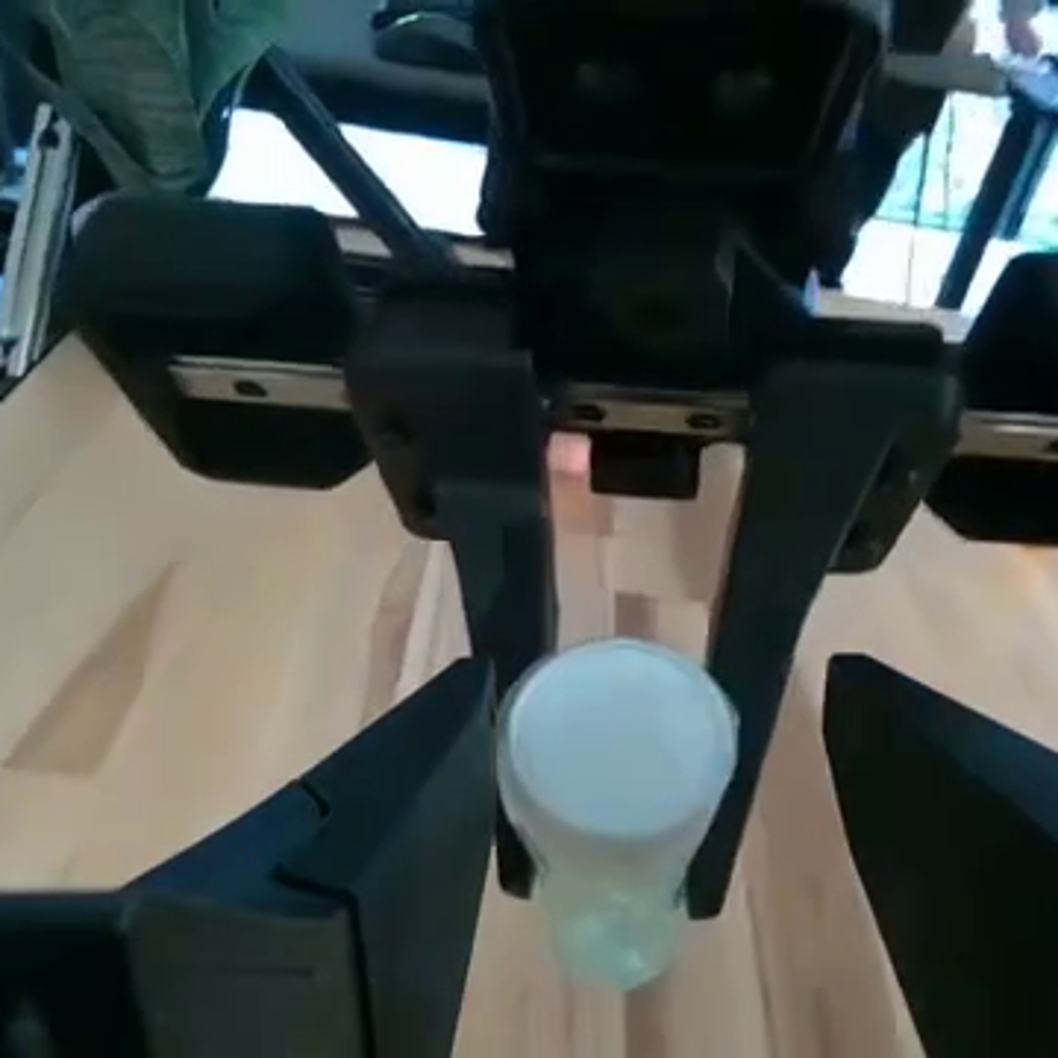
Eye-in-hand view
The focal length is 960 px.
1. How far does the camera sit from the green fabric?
43.4 cm
